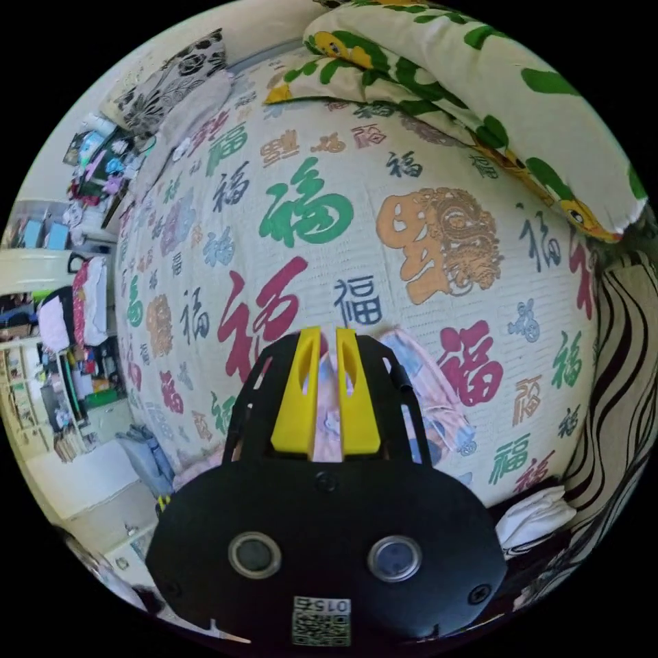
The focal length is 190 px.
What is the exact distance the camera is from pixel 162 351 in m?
0.370

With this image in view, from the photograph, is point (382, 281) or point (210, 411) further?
point (210, 411)

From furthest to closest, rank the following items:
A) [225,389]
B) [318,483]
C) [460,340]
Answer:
[225,389] → [460,340] → [318,483]

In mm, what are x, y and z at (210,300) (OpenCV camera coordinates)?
(-210, -60, 298)

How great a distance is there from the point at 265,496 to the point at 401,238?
0.259 metres

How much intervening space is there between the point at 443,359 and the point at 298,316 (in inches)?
7.53

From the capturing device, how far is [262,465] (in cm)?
4.8

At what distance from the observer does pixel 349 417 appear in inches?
2.72

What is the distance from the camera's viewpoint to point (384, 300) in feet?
0.739

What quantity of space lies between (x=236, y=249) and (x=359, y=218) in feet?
0.639

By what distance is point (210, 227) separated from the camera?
0.288 meters

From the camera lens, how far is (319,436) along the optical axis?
0.860 feet

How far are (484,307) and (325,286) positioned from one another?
0.668 feet

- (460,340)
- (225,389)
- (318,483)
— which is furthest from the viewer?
(225,389)

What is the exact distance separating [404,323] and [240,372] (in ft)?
0.839

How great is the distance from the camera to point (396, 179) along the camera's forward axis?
0.670 ft

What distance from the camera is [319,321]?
245 mm

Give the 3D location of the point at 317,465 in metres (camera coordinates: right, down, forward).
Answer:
(-0.004, 0.038, 0.049)

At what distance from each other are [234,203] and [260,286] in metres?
0.172

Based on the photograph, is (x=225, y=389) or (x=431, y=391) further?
(x=225, y=389)

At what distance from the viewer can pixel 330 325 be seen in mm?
242

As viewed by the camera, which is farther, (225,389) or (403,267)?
(225,389)

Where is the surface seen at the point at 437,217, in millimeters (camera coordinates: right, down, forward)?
(135, -148, 198)
